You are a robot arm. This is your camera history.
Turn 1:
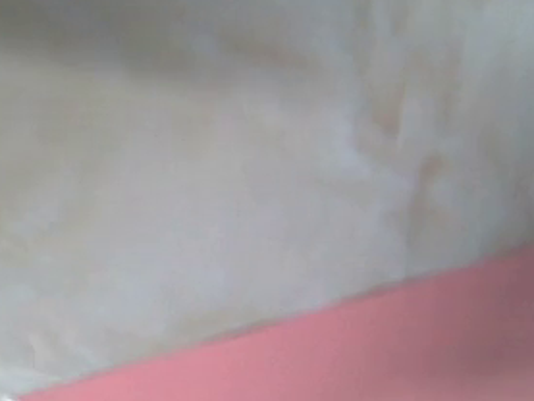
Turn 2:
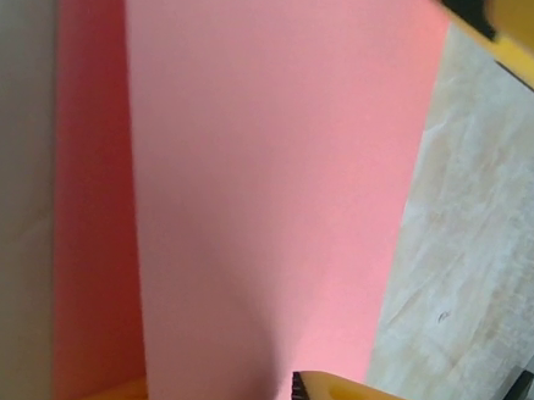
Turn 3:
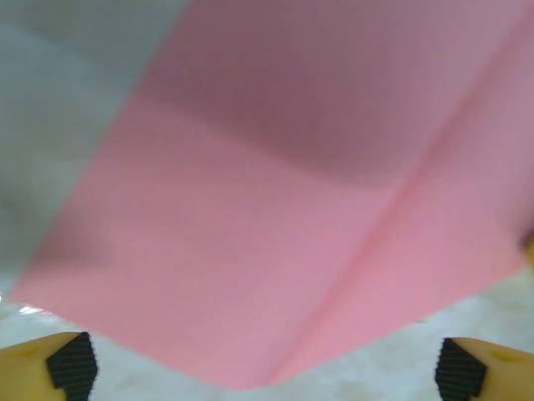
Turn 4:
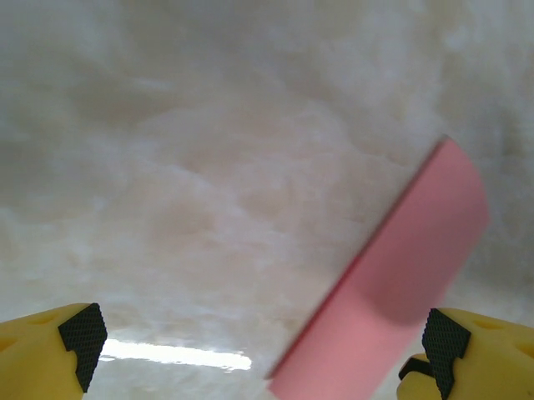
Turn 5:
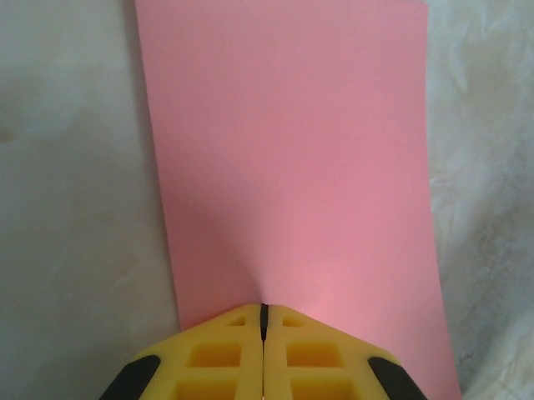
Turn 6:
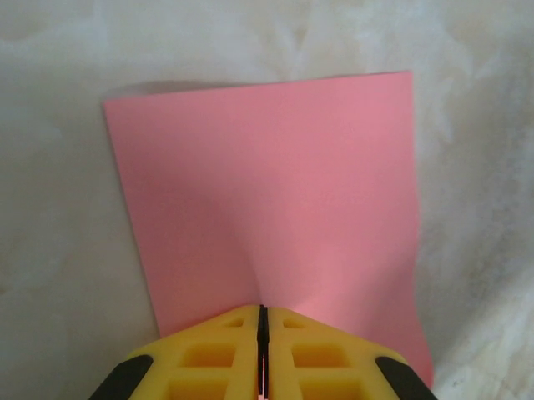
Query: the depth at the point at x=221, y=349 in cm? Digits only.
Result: 7
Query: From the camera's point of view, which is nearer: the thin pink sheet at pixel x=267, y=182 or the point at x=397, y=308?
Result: thin pink sheet at pixel x=267, y=182
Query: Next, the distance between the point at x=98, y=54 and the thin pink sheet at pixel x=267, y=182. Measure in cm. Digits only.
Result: 5
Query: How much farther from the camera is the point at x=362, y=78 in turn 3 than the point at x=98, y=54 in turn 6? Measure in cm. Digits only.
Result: 7
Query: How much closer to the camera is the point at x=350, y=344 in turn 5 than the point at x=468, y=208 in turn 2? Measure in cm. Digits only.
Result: 12
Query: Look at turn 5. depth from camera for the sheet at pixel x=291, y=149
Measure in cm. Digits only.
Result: 9
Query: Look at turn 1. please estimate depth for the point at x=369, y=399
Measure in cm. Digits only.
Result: 18
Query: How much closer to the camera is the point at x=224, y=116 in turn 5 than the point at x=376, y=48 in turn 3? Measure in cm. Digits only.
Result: 5
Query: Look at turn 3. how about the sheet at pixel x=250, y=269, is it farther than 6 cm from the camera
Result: yes
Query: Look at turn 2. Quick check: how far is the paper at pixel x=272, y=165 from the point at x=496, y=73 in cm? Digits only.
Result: 11
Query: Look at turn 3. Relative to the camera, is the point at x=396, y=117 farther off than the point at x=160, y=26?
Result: yes
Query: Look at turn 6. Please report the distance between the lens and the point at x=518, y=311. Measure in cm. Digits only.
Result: 22
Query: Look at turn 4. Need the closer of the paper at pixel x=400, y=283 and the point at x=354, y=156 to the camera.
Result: point at x=354, y=156
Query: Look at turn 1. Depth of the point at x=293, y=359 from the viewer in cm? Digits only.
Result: 16
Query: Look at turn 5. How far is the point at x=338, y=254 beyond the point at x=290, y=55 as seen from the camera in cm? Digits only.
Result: 2
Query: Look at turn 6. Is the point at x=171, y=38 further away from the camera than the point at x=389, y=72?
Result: no
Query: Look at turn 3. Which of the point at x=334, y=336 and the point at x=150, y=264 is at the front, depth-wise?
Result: point at x=150, y=264
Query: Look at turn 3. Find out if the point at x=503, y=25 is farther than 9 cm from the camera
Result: yes
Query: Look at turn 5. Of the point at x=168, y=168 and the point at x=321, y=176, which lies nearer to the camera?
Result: point at x=168, y=168
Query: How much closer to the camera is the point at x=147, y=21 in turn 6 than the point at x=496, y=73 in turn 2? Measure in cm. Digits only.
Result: 10
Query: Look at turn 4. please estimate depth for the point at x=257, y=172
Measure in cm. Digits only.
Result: 17
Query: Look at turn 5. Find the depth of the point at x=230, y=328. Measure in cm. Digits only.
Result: 8
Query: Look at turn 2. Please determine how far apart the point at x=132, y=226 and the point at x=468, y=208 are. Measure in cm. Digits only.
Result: 15
